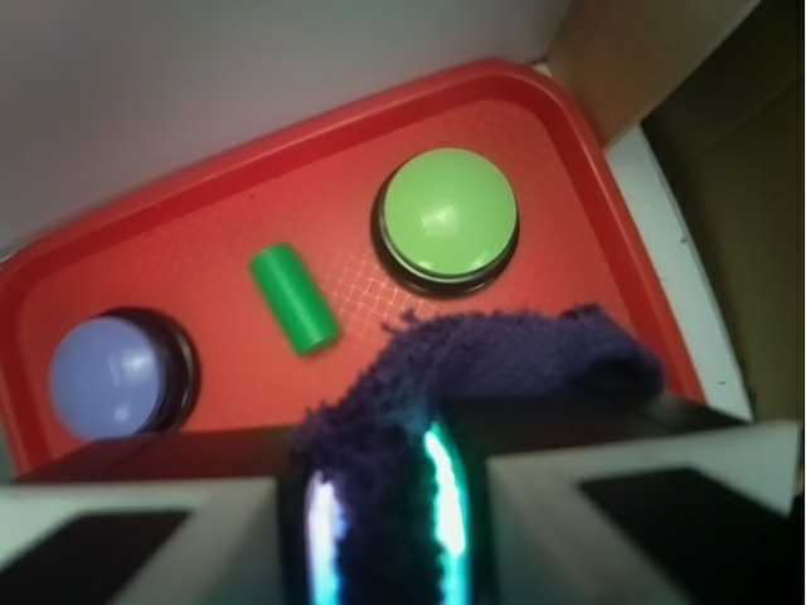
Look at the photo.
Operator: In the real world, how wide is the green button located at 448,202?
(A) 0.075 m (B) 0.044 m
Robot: (A) 0.075 m
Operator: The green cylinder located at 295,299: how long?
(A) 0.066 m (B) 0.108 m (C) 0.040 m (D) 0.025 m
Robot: (A) 0.066 m
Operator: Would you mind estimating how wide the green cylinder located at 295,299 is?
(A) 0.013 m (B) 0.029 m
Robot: (B) 0.029 m
